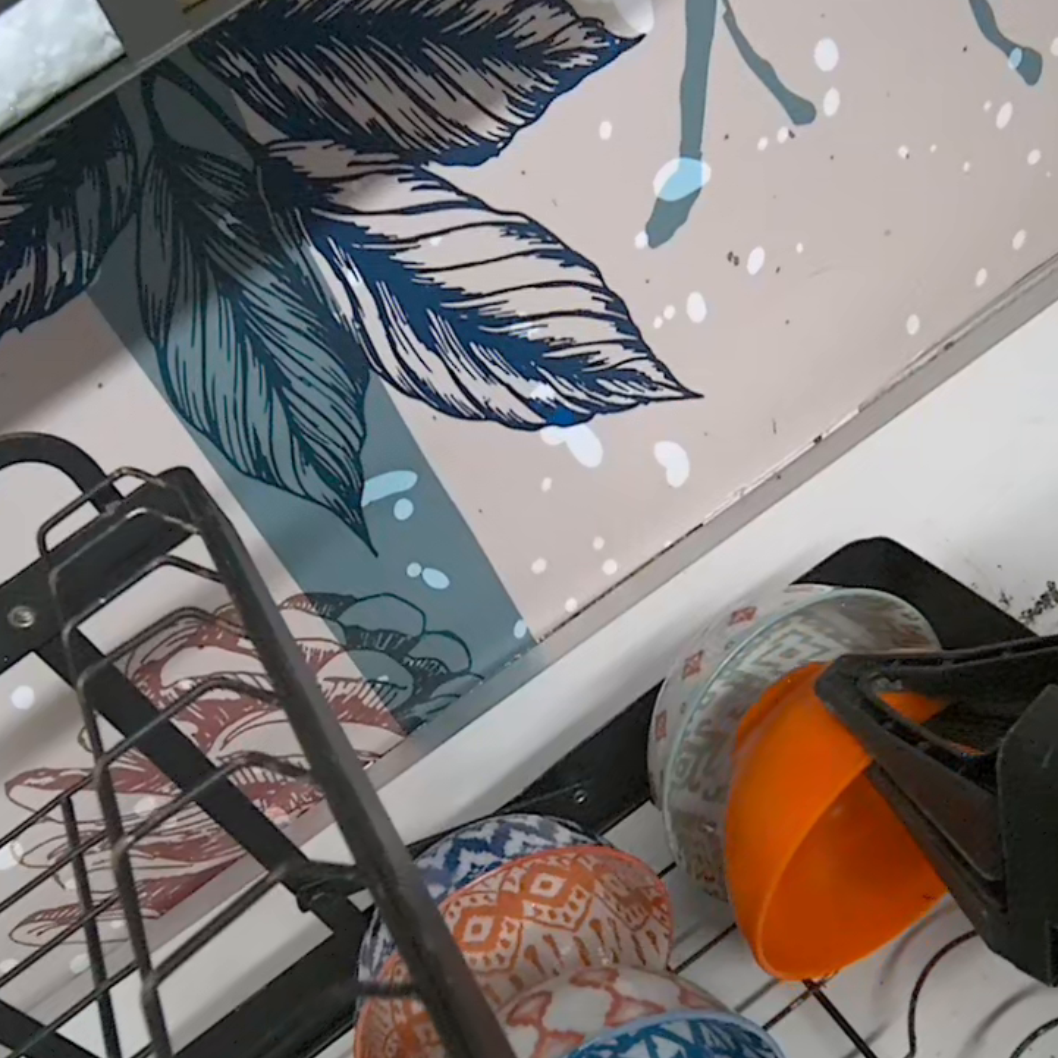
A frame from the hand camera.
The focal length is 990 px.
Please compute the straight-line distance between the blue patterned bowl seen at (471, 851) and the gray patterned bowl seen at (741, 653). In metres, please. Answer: Roughly 0.109m
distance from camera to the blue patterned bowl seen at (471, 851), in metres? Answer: Roughly 0.312m
